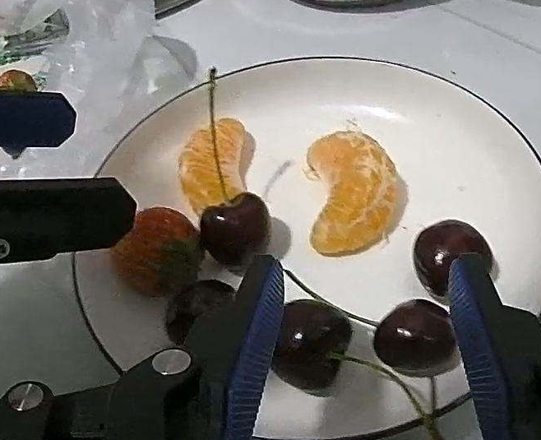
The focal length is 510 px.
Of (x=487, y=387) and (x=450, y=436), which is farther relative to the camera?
(x=450, y=436)

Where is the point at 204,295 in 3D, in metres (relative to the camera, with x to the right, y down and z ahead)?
(-0.022, 0.025, 0.168)

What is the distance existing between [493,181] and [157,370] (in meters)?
0.17

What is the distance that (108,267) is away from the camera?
18.9cm

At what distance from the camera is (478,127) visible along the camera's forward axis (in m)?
0.21

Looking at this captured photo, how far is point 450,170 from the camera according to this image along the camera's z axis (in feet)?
0.70

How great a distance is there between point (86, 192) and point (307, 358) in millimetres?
81

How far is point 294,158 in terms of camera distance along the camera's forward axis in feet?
0.77

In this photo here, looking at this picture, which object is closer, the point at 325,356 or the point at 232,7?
the point at 325,356

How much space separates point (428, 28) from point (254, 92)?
15.3 centimetres

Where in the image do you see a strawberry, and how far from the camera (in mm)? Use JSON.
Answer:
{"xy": [155, 250], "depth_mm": 175}

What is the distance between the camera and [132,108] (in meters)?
0.28

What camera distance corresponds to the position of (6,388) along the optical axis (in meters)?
0.18

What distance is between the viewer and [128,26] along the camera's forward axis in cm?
26.7

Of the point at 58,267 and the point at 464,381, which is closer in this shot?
the point at 464,381

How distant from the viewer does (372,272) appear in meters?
0.19

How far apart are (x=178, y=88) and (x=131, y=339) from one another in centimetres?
18.3

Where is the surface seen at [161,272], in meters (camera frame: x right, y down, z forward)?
(-0.039, 0.019, 0.177)

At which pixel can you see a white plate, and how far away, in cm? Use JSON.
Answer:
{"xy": [480, 122], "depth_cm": 20.5}

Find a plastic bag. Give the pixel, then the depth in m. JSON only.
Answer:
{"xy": [44, 16], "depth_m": 0.308}
